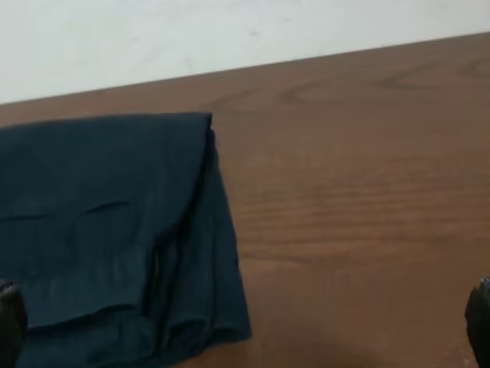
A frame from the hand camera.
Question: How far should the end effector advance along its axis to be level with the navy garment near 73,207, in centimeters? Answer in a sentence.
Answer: In the gripper's forward direction, the gap from the tips to the navy garment near 73,207 measures 19.3 cm.

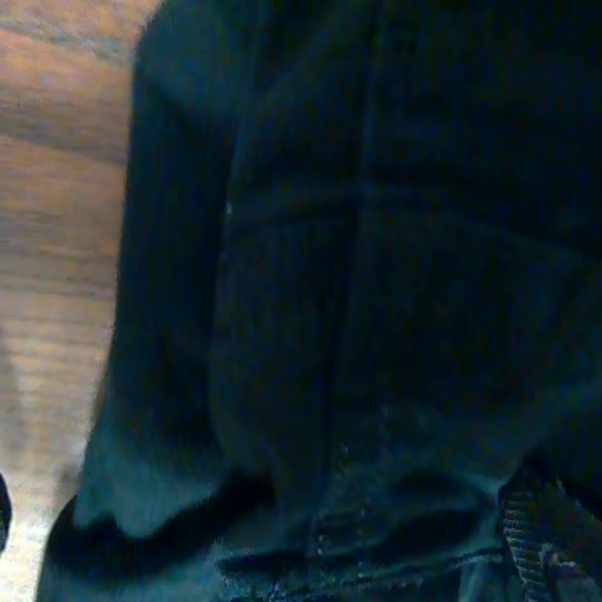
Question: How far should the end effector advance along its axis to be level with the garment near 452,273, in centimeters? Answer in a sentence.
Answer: In the gripper's forward direction, the gap from the tips to the garment near 452,273 measures 1.1 cm.

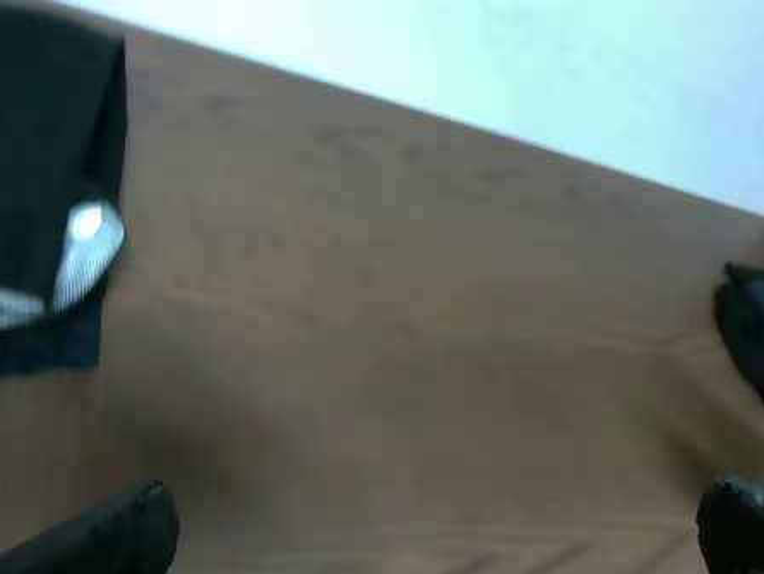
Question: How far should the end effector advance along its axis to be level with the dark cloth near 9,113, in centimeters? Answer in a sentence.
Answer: In the gripper's forward direction, the gap from the tips to the dark cloth near 9,113 measures 26.9 cm.

